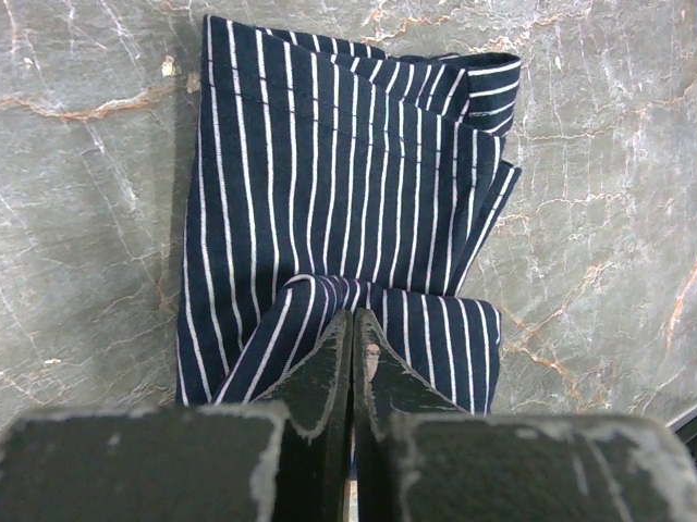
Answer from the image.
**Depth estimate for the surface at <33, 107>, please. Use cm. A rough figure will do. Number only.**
11

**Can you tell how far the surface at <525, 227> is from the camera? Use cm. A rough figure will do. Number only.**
21

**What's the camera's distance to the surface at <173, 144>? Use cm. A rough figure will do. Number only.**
13

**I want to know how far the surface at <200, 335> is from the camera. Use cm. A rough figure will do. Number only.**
13

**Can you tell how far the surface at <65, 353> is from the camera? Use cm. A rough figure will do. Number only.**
12

